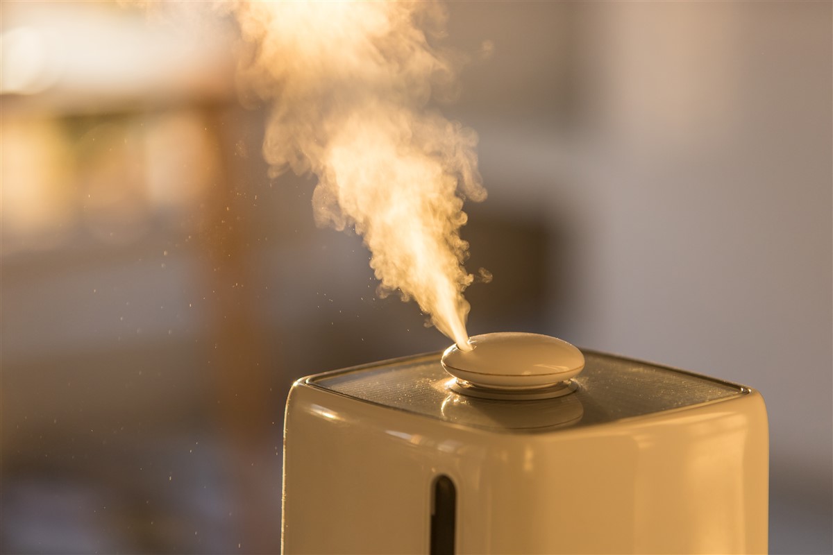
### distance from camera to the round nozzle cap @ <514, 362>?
roughly 0.616m

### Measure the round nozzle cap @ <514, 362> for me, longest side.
roughly 0.065m

